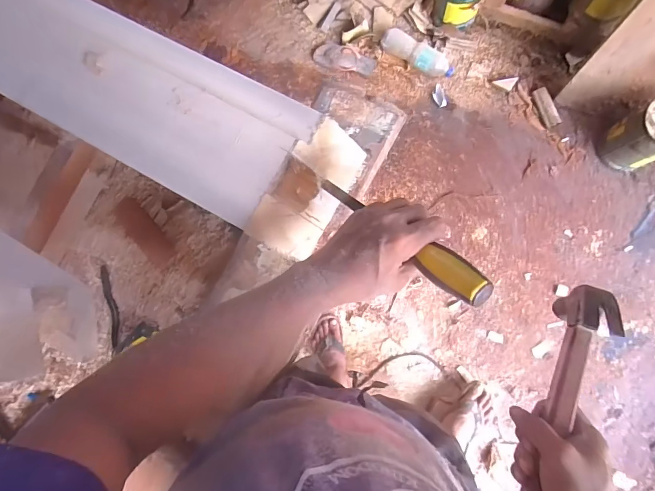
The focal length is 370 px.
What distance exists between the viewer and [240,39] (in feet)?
4.89

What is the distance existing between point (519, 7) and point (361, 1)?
585mm

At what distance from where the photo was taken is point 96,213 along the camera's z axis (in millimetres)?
554

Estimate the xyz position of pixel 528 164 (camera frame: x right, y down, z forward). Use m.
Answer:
(0.722, -0.293, 1.350)

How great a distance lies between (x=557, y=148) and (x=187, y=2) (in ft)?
5.23

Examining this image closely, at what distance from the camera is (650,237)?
4.282 feet

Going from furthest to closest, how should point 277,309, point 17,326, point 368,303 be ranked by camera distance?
point 368,303 > point 17,326 > point 277,309

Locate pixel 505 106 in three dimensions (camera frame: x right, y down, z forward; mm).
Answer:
(658, -517, 1385)

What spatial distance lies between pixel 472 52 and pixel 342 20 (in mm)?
513

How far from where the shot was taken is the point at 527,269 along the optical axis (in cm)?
128.7

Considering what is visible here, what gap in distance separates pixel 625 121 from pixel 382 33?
0.89 meters

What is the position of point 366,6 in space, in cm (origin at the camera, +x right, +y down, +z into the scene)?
(15.0, -92.9, 143.0)

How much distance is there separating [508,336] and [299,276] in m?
1.16

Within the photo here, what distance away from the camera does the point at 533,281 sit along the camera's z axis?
1279mm

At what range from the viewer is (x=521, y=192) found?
4.385 ft

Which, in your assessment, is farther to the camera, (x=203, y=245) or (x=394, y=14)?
(x=394, y=14)

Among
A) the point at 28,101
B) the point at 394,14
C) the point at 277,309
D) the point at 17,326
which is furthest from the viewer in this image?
the point at 394,14

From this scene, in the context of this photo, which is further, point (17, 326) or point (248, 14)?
point (248, 14)

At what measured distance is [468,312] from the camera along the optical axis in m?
1.28

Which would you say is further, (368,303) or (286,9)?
(286,9)

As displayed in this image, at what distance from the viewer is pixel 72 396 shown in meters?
0.26

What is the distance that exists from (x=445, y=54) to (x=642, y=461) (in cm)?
154.6

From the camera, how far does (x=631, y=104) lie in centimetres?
128.3
